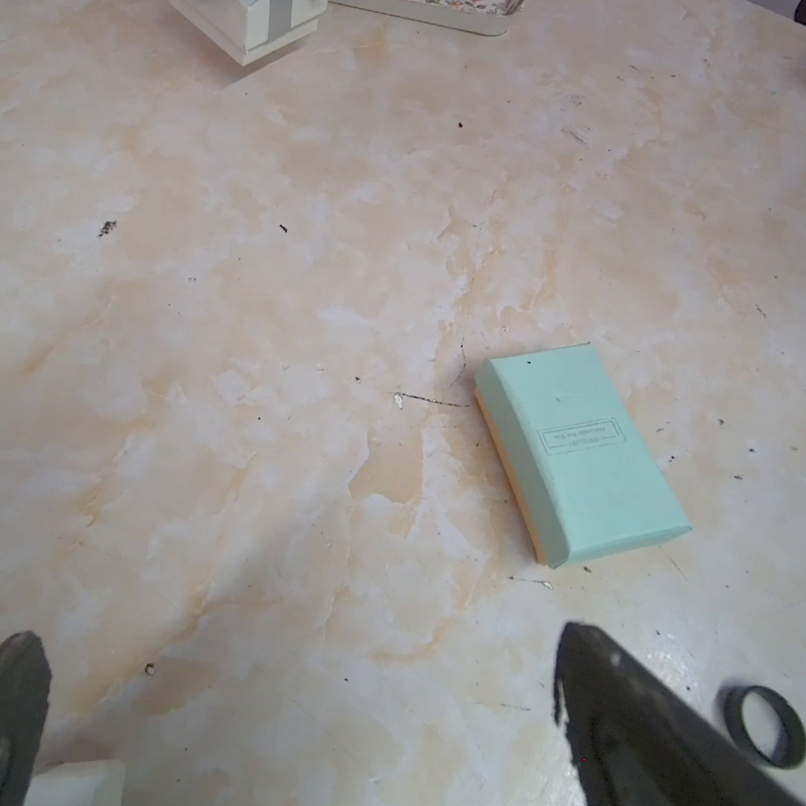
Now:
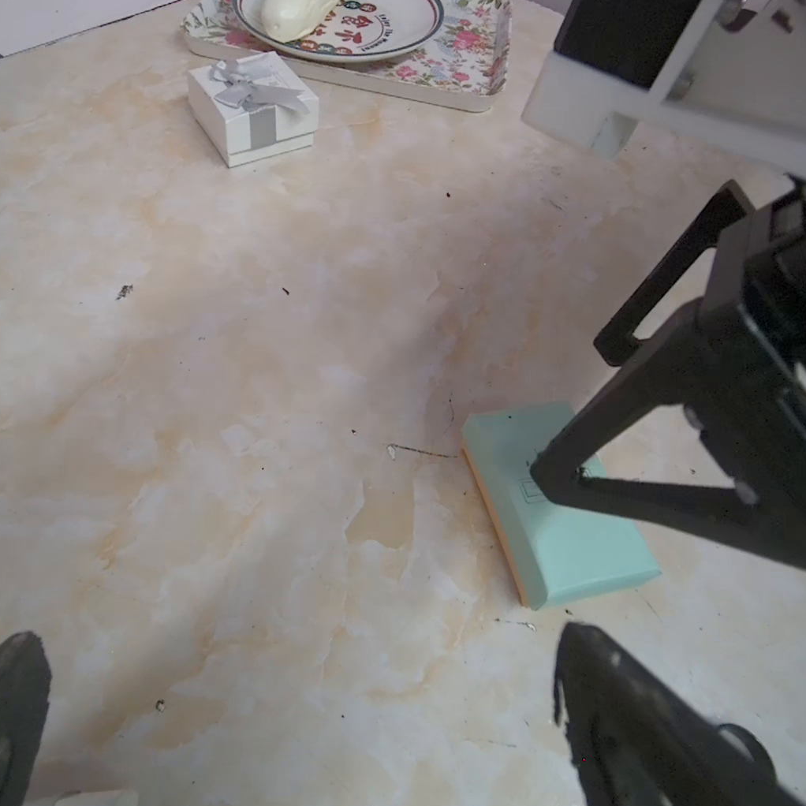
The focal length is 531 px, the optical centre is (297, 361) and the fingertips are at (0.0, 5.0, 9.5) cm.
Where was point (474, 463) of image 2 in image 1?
[488, 412]
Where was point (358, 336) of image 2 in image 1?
[362, 276]
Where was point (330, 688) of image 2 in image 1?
[331, 650]
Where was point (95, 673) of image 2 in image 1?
[79, 636]
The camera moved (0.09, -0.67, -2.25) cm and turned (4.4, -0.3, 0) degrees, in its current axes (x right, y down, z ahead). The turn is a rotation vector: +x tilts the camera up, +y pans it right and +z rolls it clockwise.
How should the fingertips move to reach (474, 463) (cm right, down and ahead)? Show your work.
Same point in image 1: (488, 412)
Lens distortion: small
Without the rotation = (488, 412) rotated by (-4.4, 0.3, 0) degrees = (493, 454)
Disparity in x = 493 - 474 = 19 px
Pixels from centre = 493 - 297 = 196 px
Depth = (focal length * move right - pixels from centre * move ahead) / disparity = (531 * 0.09 - 196 * (-2.25)) / 19 = (47.79 - (-441)) / 19 = 488.79 / 19 = 25.7 cm
Right of the camera: about 8.6 cm
Down from the camera: about 4.6 cm
From the fingertips = (right, down, depth) - fingertips = (8.6, 4.6, 25.7) - (0.0, 5.0, 9.5) = (8.6, -0.4, 16.2) cm
Between the fingers? no
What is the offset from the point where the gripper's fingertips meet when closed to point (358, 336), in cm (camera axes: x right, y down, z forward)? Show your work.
Same point in image 1: (362, 276)
Lens distortion: small, but non-square pixels can throw off triangulation
Depth: about 31.0 cm
Right of the camera: about 3.6 cm
Down from the camera: about -1.3 cm
From the fingertips = (right, down, depth) - fingertips = (3.6, -1.3, 31.0) - (0.0, 5.0, 9.5) = (3.6, -6.3, 21.5) cm
Between the fingers? no
